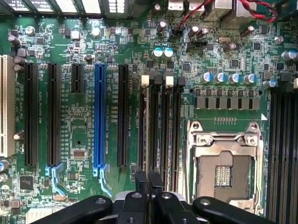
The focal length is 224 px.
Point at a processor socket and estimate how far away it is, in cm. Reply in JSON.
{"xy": [224, 172], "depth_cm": 20.9}
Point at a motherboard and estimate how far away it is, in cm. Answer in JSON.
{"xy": [135, 39], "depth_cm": 20.3}
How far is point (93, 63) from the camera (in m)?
0.202
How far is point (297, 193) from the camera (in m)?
0.213
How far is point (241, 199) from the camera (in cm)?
21.0
